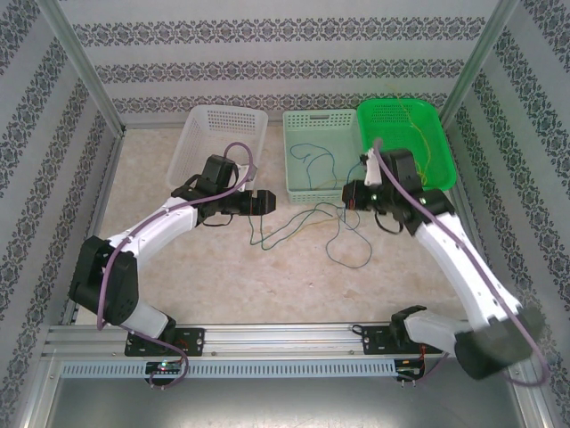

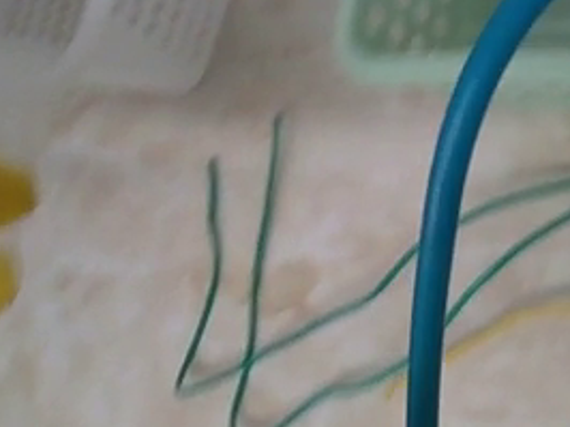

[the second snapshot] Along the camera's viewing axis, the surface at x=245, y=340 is 0.403 meters out.
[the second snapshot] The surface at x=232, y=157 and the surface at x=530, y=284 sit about 0.170 meters from each other.
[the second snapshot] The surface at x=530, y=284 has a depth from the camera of 0.325 meters.
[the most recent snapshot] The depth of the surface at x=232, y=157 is 0.429 meters.
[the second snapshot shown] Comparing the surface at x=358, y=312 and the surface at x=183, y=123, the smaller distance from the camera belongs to the surface at x=358, y=312.
